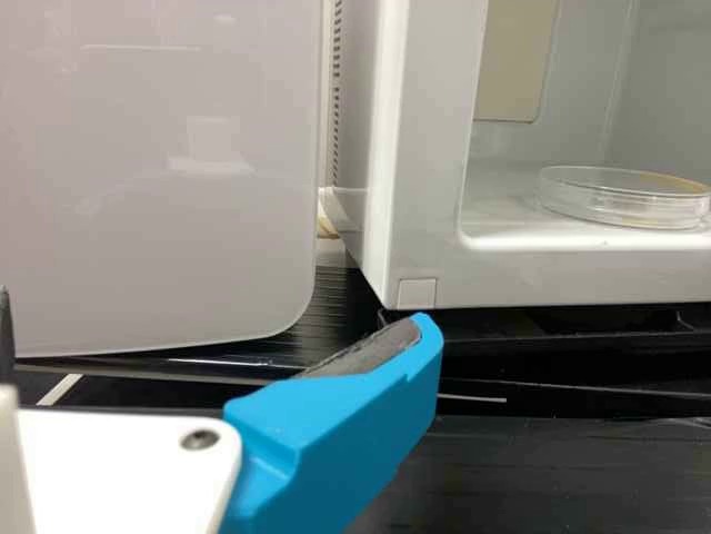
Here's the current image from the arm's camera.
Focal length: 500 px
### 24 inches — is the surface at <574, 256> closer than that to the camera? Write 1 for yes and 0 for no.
1

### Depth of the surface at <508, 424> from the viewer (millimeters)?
225

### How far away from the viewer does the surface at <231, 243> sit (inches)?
10

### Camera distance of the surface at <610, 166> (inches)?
21

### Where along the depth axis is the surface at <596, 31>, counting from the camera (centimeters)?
48

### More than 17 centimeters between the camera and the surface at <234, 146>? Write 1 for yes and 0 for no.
1

